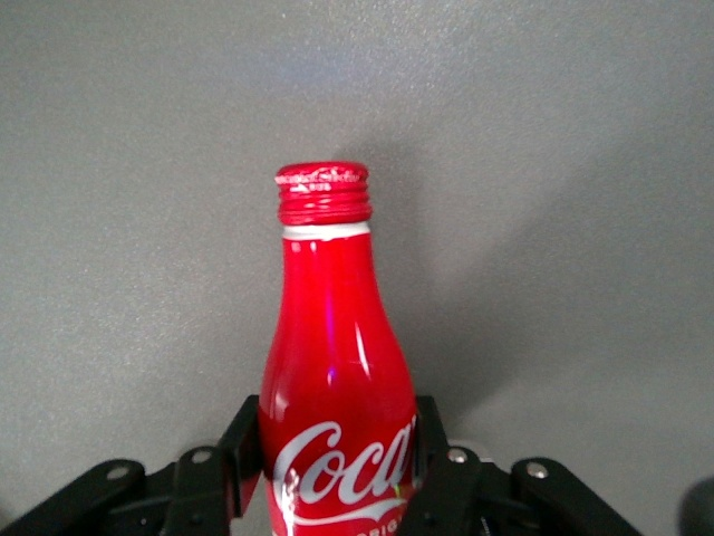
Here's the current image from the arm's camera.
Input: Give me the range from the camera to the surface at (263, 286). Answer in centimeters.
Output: 16.3
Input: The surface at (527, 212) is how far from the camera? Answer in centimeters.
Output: 15.7
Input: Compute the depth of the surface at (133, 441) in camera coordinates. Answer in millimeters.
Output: 174
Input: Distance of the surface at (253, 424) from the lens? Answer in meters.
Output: 0.128
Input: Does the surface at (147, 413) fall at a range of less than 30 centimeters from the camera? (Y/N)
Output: Y
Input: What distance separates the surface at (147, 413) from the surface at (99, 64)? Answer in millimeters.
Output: 133
